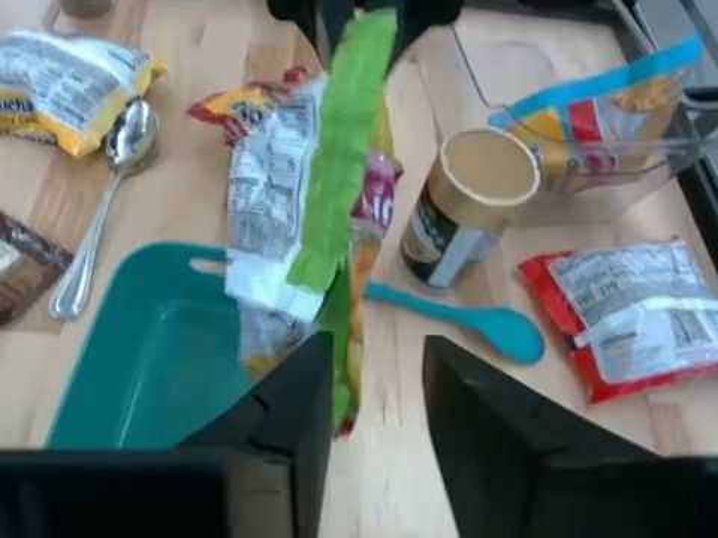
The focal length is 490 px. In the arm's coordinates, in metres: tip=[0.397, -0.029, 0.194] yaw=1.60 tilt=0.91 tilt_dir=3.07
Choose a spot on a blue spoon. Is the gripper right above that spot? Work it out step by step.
Blue spoon: at (462, 317)
Going straight down, the gripper lands at: (307, 482)
Gap right in the image: about 0.104 m
Gap up in the image: about 0.107 m
Image right, in the arm's axes = (cos(yaw), sin(yaw)) = (cos(1.60), sin(1.60)) = (-0.029, 1.000)
Image up, in the arm's axes = (-sin(yaw), cos(yaw)) = (-1.000, -0.029)
Move = gap right * image right + gap up * image up = 0.104 * (-0.029, 1.000) + 0.107 * (-1.000, -0.029) = (-0.110, 0.101) m
New position = tip + move = (0.397, -0.029) + (-0.110, 0.101) = (0.287, 0.072) m
Distance to move = sqrt((-0.110)^2 + 0.101^2) = 0.149 m
Lined up (within 0.02 m)? 0.149 >= 0.02, so no
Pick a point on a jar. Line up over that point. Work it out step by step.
Jar: at (465, 205)
Going straight down, the gripper lands at: (307, 482)
Gap right in the image: about 0.074 m
Gap up in the image: about 0.128 m
Image right, in the arm's axes = (cos(yaw), sin(yaw)) = (cos(1.60), sin(1.60)) = (-0.029, 1.000)
Image up, in the arm's axes = (-sin(yaw), cos(yaw)) = (-1.000, -0.029)
Move = gap right * image right + gap up * image up = 0.074 * (-0.029, 1.000) + 0.128 * (-1.000, -0.029) = (-0.130, 0.070) m
New position = tip + move = (0.397, -0.029) + (-0.130, 0.070) = (0.267, 0.041) m
Distance to move = sqrt((-0.130)^2 + 0.070^2) = 0.148 m
Lined up before the move (within 0.02 m)? 0.148 >= 0.02, so no
